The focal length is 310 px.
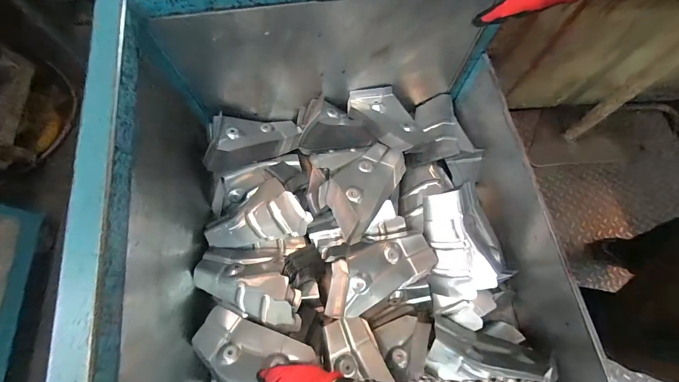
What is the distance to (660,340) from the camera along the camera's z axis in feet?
1.411

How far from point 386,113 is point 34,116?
74.67 inches

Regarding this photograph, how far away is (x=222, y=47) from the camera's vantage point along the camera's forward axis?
0.537 meters

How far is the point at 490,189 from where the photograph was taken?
719 mm

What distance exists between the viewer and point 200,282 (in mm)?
562

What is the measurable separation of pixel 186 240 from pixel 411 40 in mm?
559

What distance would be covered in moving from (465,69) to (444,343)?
560mm

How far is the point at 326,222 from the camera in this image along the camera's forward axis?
661 mm

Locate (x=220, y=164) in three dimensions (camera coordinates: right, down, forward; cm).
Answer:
(-25.0, -5.5, 64.3)

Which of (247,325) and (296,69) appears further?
(296,69)

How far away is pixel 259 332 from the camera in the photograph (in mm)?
511

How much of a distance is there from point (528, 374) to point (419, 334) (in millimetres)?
171

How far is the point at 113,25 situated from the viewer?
15.52 inches

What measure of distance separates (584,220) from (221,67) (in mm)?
1223

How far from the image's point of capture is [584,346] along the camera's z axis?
49.8 cm

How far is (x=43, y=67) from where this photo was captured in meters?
1.624

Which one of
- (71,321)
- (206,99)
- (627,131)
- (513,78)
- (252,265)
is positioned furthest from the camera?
(627,131)

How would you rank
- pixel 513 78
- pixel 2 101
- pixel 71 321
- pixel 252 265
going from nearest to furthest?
pixel 71 321 < pixel 252 265 < pixel 513 78 < pixel 2 101

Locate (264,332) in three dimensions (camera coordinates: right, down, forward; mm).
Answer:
(-126, 237, 509)

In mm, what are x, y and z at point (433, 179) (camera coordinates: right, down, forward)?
(205, -26, 669)

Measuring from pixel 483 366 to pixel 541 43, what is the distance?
0.814m

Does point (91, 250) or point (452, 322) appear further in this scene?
point (452, 322)

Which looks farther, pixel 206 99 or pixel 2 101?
pixel 2 101
